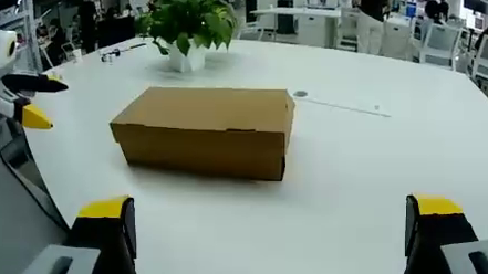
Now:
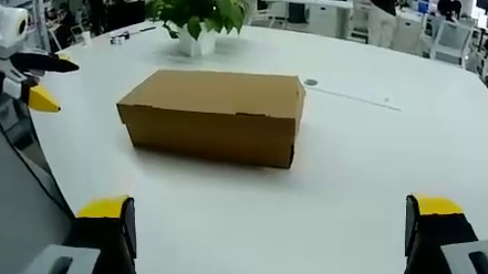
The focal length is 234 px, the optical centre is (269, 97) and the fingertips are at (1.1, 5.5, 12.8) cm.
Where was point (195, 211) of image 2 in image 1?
[190, 225]
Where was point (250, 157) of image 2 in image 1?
[242, 171]
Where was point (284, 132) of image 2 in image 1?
[274, 146]
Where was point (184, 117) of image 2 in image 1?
[176, 134]
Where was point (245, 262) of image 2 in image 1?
[241, 272]
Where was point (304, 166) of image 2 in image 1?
[296, 177]
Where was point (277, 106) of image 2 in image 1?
[266, 120]
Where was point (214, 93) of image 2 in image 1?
[204, 109]
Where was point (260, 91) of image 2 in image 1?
[249, 106]
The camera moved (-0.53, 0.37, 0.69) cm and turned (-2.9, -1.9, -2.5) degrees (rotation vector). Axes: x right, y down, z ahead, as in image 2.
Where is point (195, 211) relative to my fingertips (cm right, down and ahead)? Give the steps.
Match in image 1: (190, 225)
Lens distortion: too large to triangulate
Estimated depth ≈ 27.1 cm
Right of the camera ≈ -9.7 cm
Down from the camera ≈ 15.0 cm
Offset = (right, down, depth) − fingertips = (-9.7, 15.0, 27.1) − (1.1, 5.5, 12.8) = (-10.8, 9.5, 14.3) cm
Between the fingers? no
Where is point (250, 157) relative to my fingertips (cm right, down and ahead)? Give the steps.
Match in image 1: (242, 171)
Lens distortion: small
With the camera's turn undone = (242, 171) rotated by (2.9, 1.9, 2.5) degrees = (247, 157)
Shift in x = 247 − 250 = -3 px, too small to triangulate
Estimated depth ≈ 34.8 cm
Right of the camera ≈ -2.8 cm
Down from the camera ≈ 9.1 cm
Offset = (right, down, depth) − fingertips = (-2.8, 9.1, 34.8) − (1.1, 5.5, 12.8) = (-3.9, 3.6, 22.0) cm
Between the fingers? no
